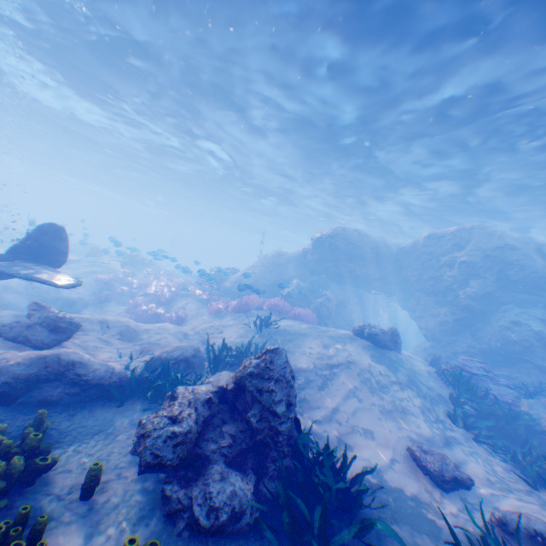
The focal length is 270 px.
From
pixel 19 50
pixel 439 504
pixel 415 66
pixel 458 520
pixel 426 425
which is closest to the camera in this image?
pixel 458 520

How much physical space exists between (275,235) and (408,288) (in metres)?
32.7

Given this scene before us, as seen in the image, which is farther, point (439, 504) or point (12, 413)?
point (439, 504)

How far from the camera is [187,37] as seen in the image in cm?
1159

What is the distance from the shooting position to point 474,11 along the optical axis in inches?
316

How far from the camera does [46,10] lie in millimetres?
12148

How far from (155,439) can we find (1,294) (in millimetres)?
16427

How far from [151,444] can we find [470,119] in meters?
16.1

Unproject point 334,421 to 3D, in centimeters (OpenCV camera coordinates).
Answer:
(157, 379, 695)

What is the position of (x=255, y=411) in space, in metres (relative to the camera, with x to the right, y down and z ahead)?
(-0.31, 2.43, 4.79)

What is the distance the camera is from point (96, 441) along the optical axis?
15.7 feet

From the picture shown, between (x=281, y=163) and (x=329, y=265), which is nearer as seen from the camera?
(x=329, y=265)

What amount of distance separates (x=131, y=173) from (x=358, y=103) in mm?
30898

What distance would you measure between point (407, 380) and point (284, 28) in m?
13.5

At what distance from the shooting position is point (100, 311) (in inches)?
650

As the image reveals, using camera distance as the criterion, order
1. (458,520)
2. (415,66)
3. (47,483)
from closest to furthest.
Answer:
(47,483) < (458,520) < (415,66)

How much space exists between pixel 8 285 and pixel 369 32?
2067 cm

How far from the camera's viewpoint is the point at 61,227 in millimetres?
9836

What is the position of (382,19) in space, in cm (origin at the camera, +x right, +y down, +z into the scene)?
(357, -827, 890)

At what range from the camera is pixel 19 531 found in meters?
2.64

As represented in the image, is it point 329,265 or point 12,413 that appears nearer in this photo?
point 12,413

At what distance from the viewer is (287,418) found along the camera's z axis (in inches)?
185

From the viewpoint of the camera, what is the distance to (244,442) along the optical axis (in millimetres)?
4773
